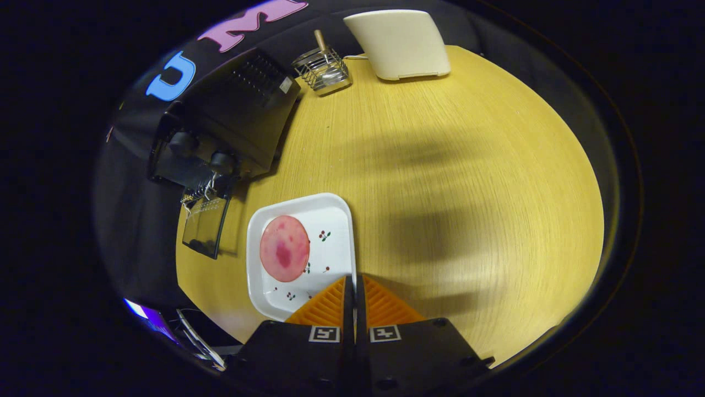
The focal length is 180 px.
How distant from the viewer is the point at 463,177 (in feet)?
0.47

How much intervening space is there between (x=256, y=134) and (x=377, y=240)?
0.717 feet

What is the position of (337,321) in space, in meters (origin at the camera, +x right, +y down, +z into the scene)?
(-0.011, 0.072, 0.078)

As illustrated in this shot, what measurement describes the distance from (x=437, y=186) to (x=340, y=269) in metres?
0.13

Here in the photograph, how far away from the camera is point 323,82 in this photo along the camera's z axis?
24.7 cm

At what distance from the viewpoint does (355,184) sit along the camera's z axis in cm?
18.4

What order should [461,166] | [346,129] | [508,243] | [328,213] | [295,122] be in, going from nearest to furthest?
1. [508,243]
2. [461,166]
3. [328,213]
4. [346,129]
5. [295,122]

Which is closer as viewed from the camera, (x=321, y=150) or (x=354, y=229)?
(x=354, y=229)

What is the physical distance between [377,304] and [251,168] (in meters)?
0.23

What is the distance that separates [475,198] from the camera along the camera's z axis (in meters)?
0.13

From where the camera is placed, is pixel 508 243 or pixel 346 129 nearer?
pixel 508 243

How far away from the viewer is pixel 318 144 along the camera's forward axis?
0.23 meters

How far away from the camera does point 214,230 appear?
0.893 feet

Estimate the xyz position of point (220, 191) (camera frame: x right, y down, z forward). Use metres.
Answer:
(-0.221, -0.026, 0.229)

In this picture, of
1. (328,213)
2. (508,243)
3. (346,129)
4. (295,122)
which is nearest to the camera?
(508,243)

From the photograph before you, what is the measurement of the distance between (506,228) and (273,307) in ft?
0.88

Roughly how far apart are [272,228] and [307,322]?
156 mm

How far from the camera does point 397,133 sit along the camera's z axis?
184 millimetres

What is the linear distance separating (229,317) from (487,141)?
0.51m

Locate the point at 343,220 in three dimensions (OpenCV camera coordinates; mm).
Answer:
(-14, 17, 175)

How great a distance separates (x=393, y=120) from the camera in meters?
0.19

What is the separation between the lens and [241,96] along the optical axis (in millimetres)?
161

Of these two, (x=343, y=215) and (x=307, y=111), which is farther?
(x=307, y=111)
